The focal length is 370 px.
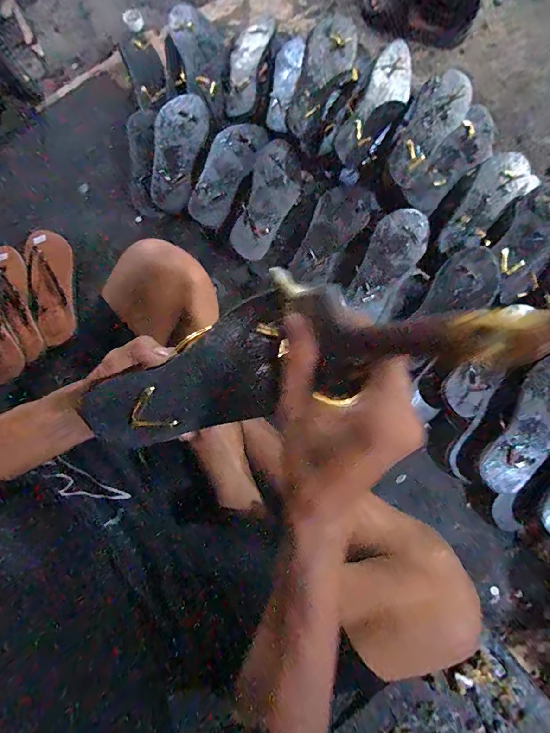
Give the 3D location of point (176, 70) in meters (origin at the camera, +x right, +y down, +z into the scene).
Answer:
(-0.205, -0.615, 0.764)

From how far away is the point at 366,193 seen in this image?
0.66 meters

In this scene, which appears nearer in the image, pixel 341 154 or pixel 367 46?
pixel 341 154

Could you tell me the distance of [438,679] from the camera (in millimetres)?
496

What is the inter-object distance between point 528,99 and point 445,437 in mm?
809

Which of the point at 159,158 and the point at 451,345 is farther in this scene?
the point at 159,158

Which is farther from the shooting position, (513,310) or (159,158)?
(159,158)

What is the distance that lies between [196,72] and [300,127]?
257 millimetres

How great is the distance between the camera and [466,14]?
2.763ft

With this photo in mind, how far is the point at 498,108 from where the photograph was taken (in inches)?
31.74

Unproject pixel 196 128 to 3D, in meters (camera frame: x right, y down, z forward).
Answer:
(-0.150, -0.454, 0.702)

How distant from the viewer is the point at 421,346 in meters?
0.60

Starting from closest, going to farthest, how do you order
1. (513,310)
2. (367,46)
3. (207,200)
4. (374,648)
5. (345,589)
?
(374,648), (345,589), (513,310), (207,200), (367,46)

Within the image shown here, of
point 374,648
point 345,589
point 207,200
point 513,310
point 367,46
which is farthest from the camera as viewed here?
point 367,46

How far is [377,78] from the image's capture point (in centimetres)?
66.4

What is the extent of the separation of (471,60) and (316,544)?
1079mm

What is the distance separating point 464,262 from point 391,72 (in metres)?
0.38

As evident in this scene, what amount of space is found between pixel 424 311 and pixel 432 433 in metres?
0.20

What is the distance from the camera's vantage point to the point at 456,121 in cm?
66.2

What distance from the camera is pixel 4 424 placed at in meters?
0.35

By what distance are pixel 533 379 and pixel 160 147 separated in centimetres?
76.4

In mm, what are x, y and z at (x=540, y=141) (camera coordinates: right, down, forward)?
(570, -485, 791)

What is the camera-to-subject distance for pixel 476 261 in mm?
637
